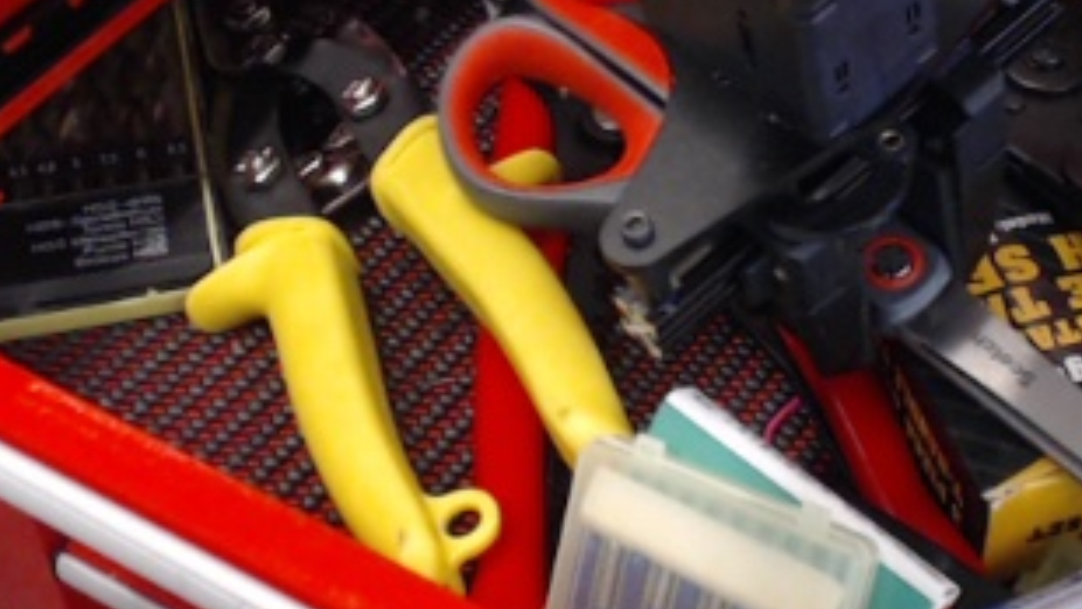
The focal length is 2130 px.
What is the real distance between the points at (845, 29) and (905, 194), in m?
0.08
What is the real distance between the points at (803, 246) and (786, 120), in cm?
2.1
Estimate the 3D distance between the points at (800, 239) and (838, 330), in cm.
3.0
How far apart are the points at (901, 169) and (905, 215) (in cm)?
1.5
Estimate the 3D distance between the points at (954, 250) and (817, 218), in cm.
5.1
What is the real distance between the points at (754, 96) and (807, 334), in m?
0.04
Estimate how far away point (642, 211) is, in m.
0.34
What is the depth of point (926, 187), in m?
0.39
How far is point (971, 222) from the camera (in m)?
0.39
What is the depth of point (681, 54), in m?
0.36
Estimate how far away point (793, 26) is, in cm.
32.0
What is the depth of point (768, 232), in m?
0.35
